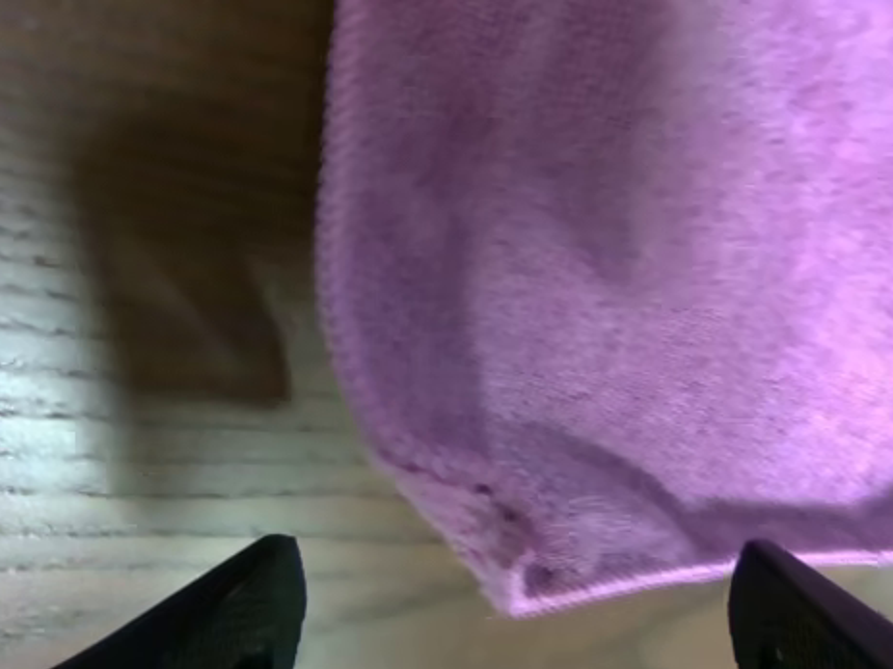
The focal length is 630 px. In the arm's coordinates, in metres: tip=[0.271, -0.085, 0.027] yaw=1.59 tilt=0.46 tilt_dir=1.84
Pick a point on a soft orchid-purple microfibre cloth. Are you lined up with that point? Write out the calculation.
Soft orchid-purple microfibre cloth: at (724, 228)
Spot straight below the gripper: (444, 480)
Offset right in the image ≈ 0.075 m
Offset up in the image ≈ 0.042 m
Image right, in the arm's axes = (cos(yaw), sin(yaw)) = (cos(1.59), sin(1.59)) = (-0.019, 1.000)
Image up, in the arm's axes = (-sin(yaw), cos(yaw)) = (-1.000, -0.019)
Move = offset right × image right + offset up × image up = 0.075 × (-0.019, 1.000) + 0.042 × (-1.000, -0.019) = (-0.043, 0.074) m
Target = tip + move = (0.271, -0.085) + (-0.043, 0.074) = (0.228, -0.011) m
Length of the move = √((-0.043)² + 0.074²) = 0.086 m
Lined up (within 0.02 m)? 0.086 ≥ 0.02, so no
